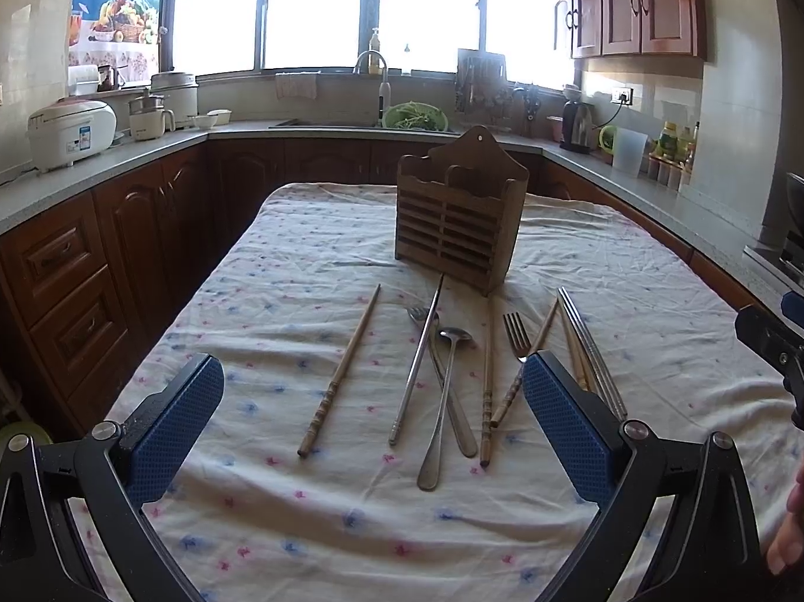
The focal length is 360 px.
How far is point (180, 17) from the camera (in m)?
1.786
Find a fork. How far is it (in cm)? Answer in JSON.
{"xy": [523, 347], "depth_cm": 32.0}
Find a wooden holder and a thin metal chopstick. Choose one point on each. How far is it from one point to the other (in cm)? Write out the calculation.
Wooden holder: pixel (461, 197), depth ≈ 39.2 cm
Thin metal chopstick: pixel (605, 382), depth ≈ 26.6 cm
Difference across the image ≈ 21.4 cm
Depth difference = 39.2 - 26.6 = 12.6 cm
Distance = √(difference across the image² + depth difference²) = √(21.4² + 12.6²) = 24.8 cm
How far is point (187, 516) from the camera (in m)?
0.153
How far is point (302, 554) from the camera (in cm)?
14.4
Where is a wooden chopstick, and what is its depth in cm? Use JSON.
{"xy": [360, 329], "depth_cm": 33.8}
